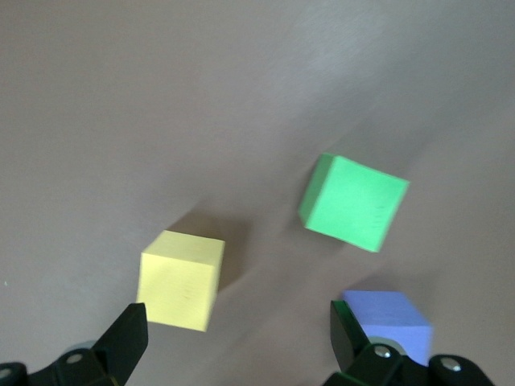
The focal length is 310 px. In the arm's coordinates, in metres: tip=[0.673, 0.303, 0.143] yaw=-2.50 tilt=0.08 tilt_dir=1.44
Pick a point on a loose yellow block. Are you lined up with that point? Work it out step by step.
Loose yellow block: pixel (181, 277)
Going straight down, the gripper lands at: (254, 229)
Offset right in the image ≈ -0.056 m
Offset up in the image ≈ -0.023 m
Image right, in the arm's axes = (cos(yaw), sin(yaw)) = (cos(-2.50), sin(-2.50)) = (-0.801, -0.598)
Image up, in the arm's axes = (-sin(yaw), cos(yaw)) = (0.598, -0.801)
Move = offset right · image right + offset up · image up = -0.056 · (-0.801, -0.598) + (-0.023) · (0.598, -0.801) = (0.031, 0.052) m
Goal = tip + move = (0.673, 0.303) + (0.031, 0.052) = (0.704, 0.355) m
Distance to move = √(0.031² + 0.052²) = 0.061 m
Lined up (within 0.02 m)? 0.061 ≥ 0.02, so no
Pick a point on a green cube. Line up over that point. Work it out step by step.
Green cube: pixel (354, 201)
Going straight down, the gripper lands at: (254, 229)
Offset right in the image ≈ 0.082 m
Offset up in the image ≈ 0.039 m
Image right, in the arm's axes = (cos(yaw), sin(yaw)) = (cos(-2.50), sin(-2.50)) = (-0.801, -0.598)
Image up, in the arm's axes = (-sin(yaw), cos(yaw)) = (0.598, -0.801)
Move = offset right · image right + offset up · image up = 0.082 · (-0.801, -0.598) + 0.039 · (0.598, -0.801) = (-0.042, -0.080) m
Goal = tip + move = (0.673, 0.303) + (-0.042, -0.080) = (0.631, 0.223) m
Distance to move = √((-0.042)² + (-0.080)²) = 0.090 m
Lined up before moving (within 0.02 m)? 0.090 ≥ 0.02, so no
